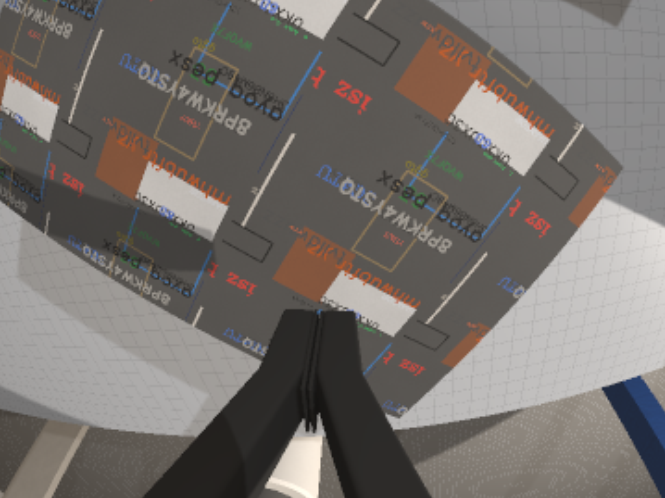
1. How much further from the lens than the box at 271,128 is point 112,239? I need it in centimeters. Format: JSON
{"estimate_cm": 2.0}
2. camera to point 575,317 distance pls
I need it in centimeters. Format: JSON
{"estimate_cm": 20.2}
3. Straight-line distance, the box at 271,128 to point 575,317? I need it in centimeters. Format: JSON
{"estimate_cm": 20.2}
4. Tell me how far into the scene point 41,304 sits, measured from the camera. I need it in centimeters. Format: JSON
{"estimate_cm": 22.2}
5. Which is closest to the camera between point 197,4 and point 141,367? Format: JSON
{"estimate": "point 197,4"}
